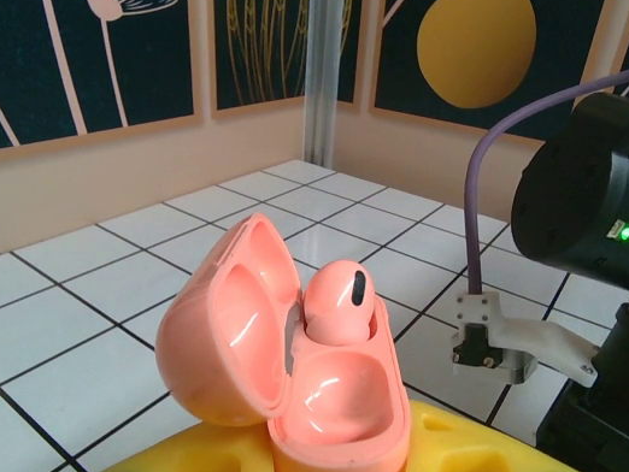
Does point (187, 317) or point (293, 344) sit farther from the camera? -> Point (293, 344).
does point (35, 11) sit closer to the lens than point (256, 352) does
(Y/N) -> N.
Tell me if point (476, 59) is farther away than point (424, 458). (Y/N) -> Y.
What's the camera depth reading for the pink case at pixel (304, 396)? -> 0.077 metres.
